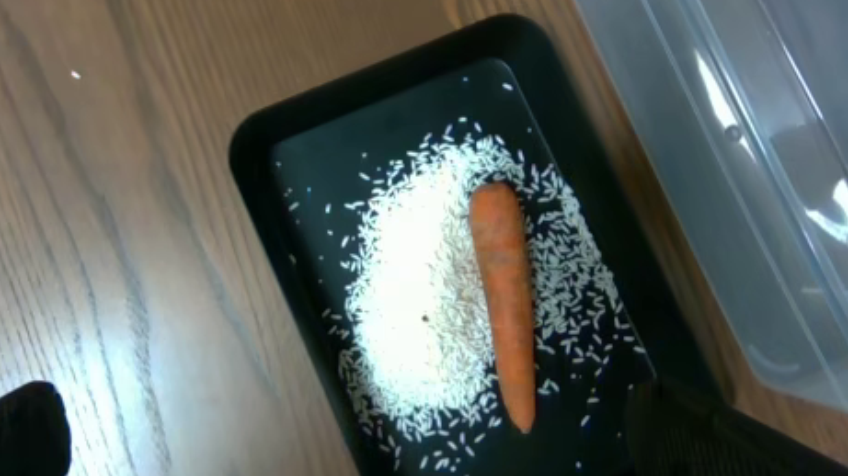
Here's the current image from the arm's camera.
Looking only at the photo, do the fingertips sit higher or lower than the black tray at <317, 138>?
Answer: lower
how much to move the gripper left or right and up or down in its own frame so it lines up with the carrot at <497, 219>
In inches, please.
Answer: 3.3 in to the right / 3.1 in down
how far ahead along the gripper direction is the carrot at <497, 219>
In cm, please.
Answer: around 21.8 cm
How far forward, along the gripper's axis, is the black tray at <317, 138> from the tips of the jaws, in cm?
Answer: around 26.2 cm
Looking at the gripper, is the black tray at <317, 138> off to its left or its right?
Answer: left
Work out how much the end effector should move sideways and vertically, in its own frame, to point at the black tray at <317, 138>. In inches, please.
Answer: 0.6 in to the left / 2.0 in down
